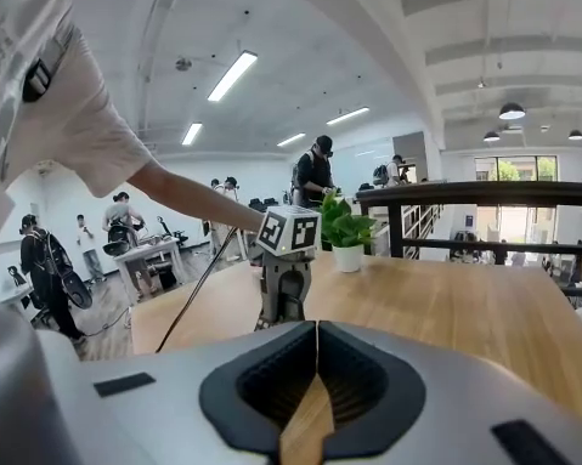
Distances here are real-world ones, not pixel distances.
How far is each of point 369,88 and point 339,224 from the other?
16.894ft

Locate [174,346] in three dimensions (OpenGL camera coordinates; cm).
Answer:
(-30.5, -28.7, -39.4)

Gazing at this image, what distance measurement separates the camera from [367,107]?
3.69 meters

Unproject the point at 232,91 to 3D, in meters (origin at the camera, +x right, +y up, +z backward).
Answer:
(-1.390, 3.140, -3.525)

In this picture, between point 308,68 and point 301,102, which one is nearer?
point 308,68

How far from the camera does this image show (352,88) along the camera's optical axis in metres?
3.77

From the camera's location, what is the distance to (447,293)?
365 millimetres

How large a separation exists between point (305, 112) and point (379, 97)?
7.278 feet

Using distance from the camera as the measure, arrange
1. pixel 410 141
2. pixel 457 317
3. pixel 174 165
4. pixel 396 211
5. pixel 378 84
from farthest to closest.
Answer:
pixel 174 165, pixel 410 141, pixel 378 84, pixel 396 211, pixel 457 317

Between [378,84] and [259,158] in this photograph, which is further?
[259,158]

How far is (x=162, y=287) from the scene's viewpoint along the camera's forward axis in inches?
106.04

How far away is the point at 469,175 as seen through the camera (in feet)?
14.78

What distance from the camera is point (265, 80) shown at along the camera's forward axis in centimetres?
334.0

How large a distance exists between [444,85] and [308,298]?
5747mm

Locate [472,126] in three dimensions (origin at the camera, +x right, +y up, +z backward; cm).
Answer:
(579.8, 356.9, -381.5)

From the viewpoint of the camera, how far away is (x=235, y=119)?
16.036 feet

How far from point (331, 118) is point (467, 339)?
6.75m

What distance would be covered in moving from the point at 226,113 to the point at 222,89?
8.278 feet

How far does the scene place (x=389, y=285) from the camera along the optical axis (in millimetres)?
484

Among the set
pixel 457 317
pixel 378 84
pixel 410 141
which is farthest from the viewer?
pixel 410 141

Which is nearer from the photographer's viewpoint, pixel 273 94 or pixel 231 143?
pixel 273 94

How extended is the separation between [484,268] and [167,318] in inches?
40.93

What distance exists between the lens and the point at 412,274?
1.646 feet
